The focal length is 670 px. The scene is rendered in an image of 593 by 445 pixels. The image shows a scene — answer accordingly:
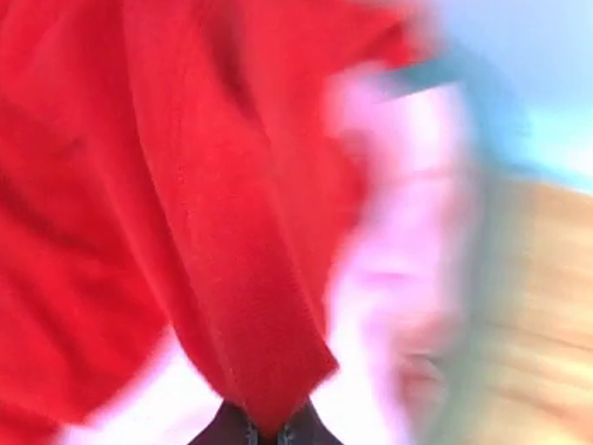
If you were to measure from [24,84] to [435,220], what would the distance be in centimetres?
19.6

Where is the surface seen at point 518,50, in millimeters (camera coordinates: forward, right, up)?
(348, 111, 86)

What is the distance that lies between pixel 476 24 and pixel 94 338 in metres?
0.233

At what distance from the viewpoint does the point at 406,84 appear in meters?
0.343

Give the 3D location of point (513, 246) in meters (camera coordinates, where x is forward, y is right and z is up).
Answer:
(0.409, 0.132, -0.015)

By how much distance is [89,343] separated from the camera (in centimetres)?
25.6

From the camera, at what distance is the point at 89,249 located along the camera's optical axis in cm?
26.2

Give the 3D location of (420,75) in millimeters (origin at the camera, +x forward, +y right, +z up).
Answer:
(348, 62, 73)

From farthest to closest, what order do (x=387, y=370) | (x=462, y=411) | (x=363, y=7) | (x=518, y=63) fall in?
1. (x=462, y=411)
2. (x=518, y=63)
3. (x=363, y=7)
4. (x=387, y=370)

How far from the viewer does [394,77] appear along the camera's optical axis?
340 millimetres

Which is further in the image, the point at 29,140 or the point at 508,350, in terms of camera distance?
the point at 508,350

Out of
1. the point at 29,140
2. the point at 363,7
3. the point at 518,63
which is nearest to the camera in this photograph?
the point at 29,140

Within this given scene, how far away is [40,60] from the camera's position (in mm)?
248

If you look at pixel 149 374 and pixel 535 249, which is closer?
pixel 149 374

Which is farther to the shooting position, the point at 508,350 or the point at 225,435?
the point at 508,350

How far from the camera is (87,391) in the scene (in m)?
0.255

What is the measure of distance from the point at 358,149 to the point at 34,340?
0.173 m

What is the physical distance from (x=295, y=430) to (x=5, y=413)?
0.200m

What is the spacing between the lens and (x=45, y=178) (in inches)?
10.07

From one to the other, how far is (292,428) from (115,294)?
0.176 metres

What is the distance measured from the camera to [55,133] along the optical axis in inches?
9.93

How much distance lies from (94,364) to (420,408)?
0.157m

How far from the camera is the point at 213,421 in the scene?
0.107 metres
